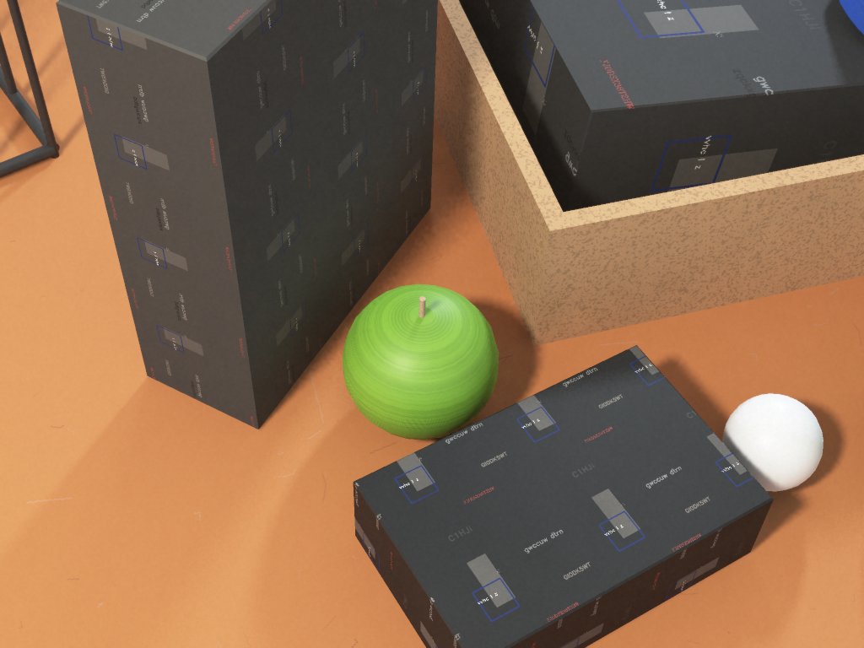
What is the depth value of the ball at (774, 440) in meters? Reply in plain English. 0.497 metres.
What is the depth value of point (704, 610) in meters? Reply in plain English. 0.489 metres.
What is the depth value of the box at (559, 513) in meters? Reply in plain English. 0.467 metres.
